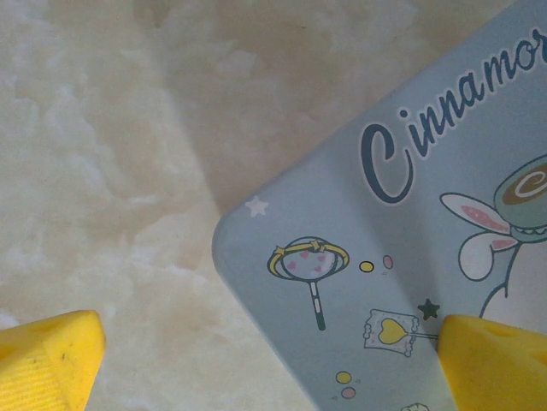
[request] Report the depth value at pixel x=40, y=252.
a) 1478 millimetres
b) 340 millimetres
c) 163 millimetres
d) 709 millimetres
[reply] c)
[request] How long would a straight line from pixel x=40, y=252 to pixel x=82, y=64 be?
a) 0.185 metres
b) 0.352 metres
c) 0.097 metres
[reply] c)
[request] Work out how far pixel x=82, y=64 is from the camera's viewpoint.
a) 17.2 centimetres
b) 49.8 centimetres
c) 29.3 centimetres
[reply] a)
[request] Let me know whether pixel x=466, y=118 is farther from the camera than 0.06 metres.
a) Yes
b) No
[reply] a)
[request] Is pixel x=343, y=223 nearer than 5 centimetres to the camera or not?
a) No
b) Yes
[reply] a)
